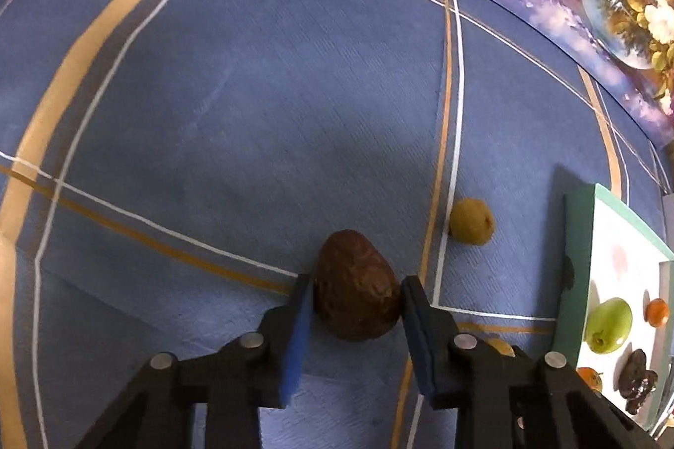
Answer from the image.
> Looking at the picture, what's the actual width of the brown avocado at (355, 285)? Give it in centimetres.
Maybe 3.2 centimetres.
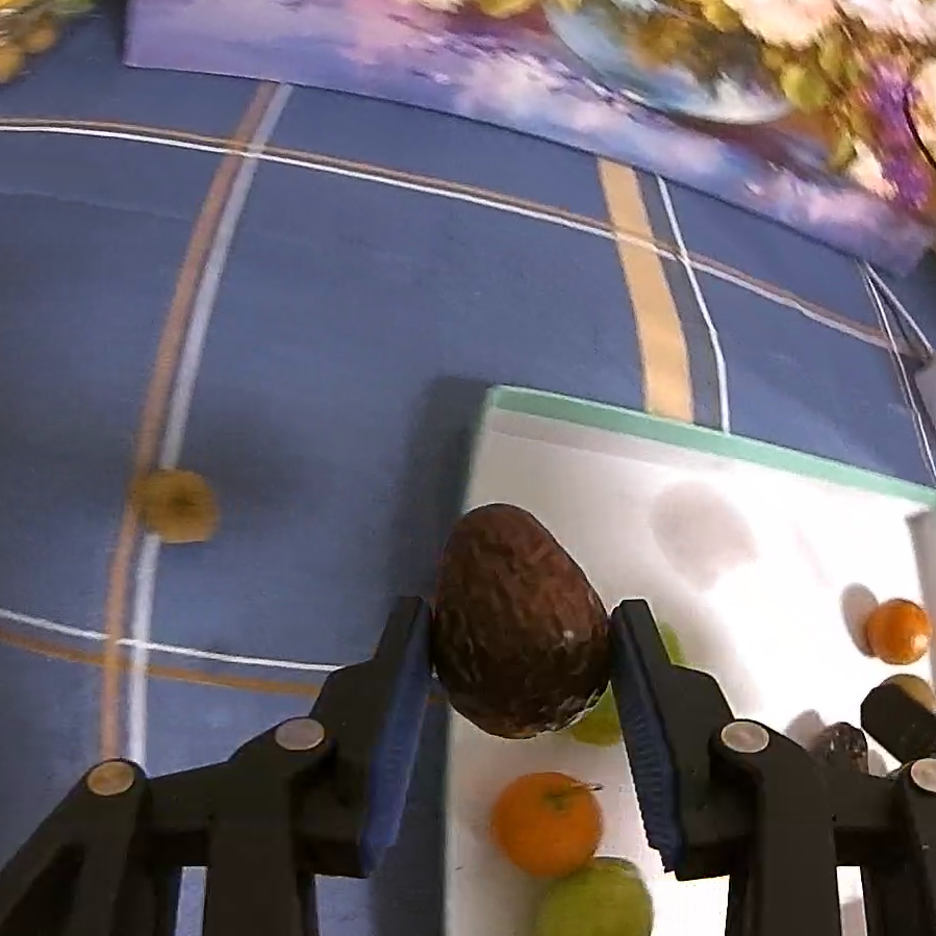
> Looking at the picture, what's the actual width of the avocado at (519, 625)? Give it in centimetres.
Maybe 3.1 centimetres.
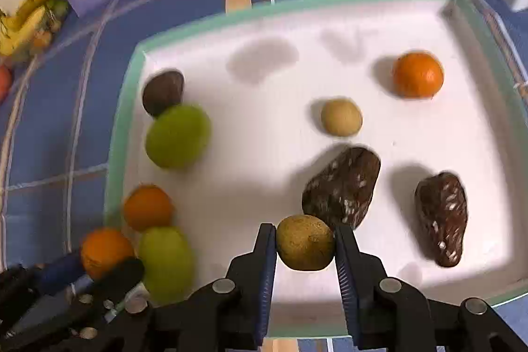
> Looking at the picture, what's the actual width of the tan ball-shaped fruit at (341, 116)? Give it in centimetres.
Maybe 2.7 centimetres.
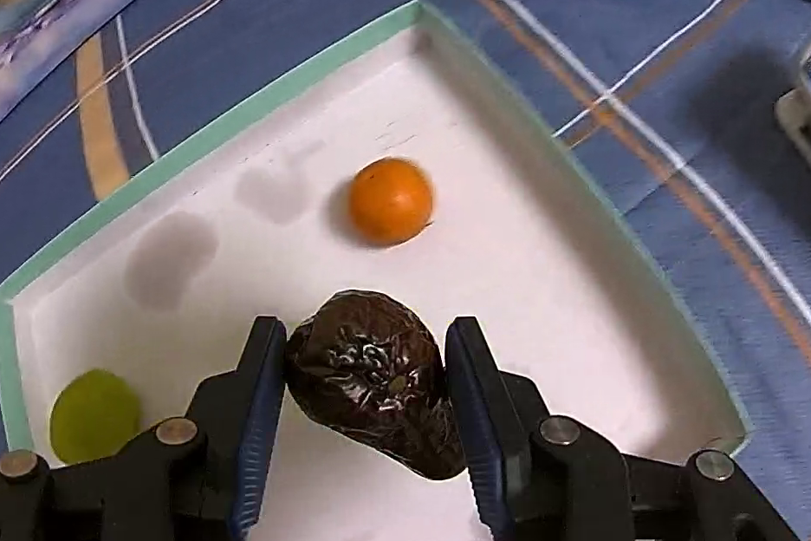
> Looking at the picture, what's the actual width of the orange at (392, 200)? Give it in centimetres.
Maybe 3.5 centimetres.
